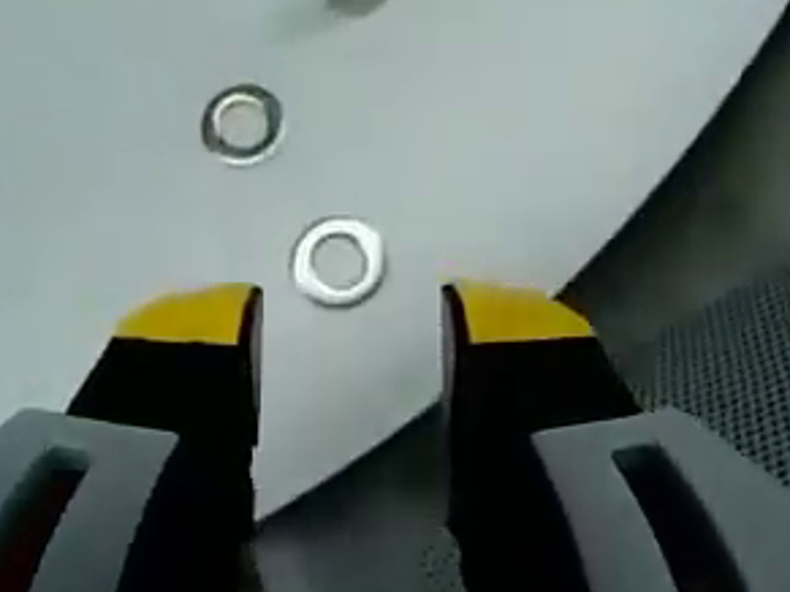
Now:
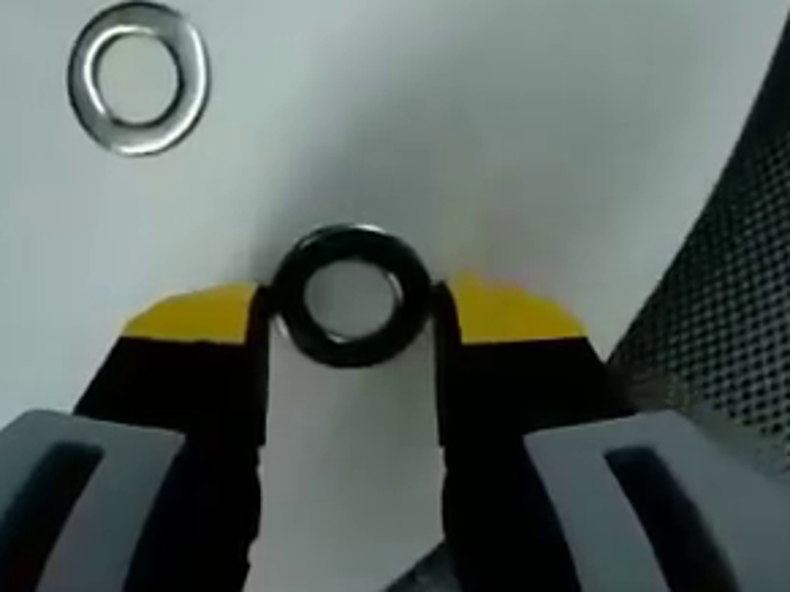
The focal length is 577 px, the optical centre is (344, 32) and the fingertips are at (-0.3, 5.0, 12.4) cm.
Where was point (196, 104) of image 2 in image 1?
[273, 149]
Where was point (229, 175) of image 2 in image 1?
[277, 191]
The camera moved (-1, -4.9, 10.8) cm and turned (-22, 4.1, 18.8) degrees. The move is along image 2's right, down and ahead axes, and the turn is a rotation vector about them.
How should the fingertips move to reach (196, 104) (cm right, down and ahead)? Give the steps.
In image 1: (273, 149)
Lens distortion: small
With the camera's turn undone = (273, 149) rotated by (22, -4.1, -18.8) degrees = (237, -48)
Shift in y = -48 - 104 = -152 px
Pixels from centre = -48 - 32 = -80 px
Depth = (focal length × move down - pixels from centre × move ahead) / shift = (577 × (-4.9) - (-80) × 10.8) / (-152) = (-2827.3 - (-864)) / (-152) = -1963.3 / (-152) = 12.9 cm
Right of the camera = (x - centre x) × depth / focal length = (196 - 344) × 12.9 / 577 = -3.3 cm
Down from the camera = (y - centre y) × depth / focal length = (104 - 32) × 12.9 / 577 = 1.6 cm
Offset = (right, down, depth) - fingertips = (-3.3, 1.6, 12.9) - (-0.3, 5.0, 12.4) = (-3.0, -3.4, 0.5) cm
If I closed now, would that point be between the fingertips? no
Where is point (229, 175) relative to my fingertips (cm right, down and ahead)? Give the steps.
In image 1: (277, 191)
Lens distortion: small
With the camera's turn undone = (277, 191) rotated by (22, -4.1, -18.8) degrees = (256, -11)
Shift in y = -11 - 175 = -186 px
Pixels from centre = -11 - 32 = -43 px
Depth = (focal length × move down - pixels from centre × move ahead) / shift = (577 × (-4.9) - (-43) × 10.8) / (-186) = (-2827.3 - (-464.4)) / (-186) = -2362.9 / (-186) = 12.7 cm
Right of the camera ≈ -2.6 cm
Down from the camera ≈ 3.3 cm
Offset = (right, down, depth) - fingertips = (-2.6, 3.3, 12.7) - (-0.3, 5.0, 12.4) = (-2.3, -1.7, 0.3) cm
If I closed now, would that point be between the fingertips? maybe
